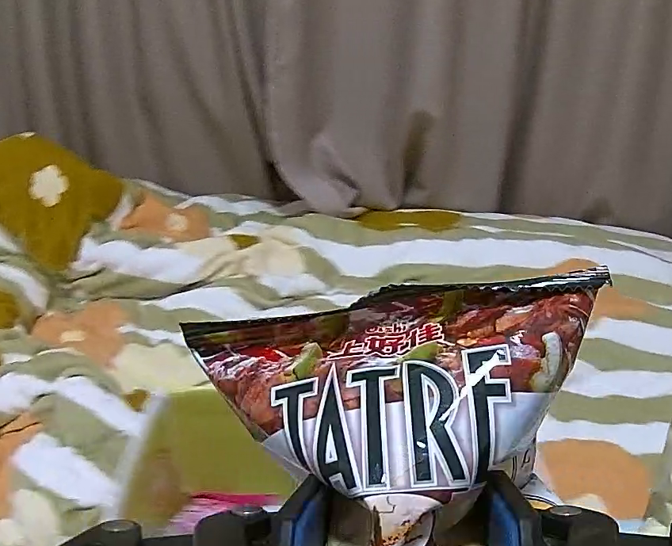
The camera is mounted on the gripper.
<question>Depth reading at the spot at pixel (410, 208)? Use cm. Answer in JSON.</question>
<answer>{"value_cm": 143.9}</answer>
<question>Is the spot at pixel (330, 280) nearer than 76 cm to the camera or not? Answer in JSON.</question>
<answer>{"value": false}</answer>
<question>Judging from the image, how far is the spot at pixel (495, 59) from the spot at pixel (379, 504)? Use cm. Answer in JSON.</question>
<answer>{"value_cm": 132.1}</answer>
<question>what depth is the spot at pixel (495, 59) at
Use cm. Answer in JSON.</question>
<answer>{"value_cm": 126.5}</answer>
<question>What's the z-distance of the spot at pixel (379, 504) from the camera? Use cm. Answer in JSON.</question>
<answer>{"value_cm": 11.5}</answer>
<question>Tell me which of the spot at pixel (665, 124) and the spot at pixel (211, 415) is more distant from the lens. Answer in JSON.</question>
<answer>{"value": "spot at pixel (665, 124)"}</answer>
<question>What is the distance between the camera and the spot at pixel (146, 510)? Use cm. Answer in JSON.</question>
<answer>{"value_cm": 32.7}</answer>
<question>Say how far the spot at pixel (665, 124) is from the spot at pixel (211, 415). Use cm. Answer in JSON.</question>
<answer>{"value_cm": 137.4}</answer>
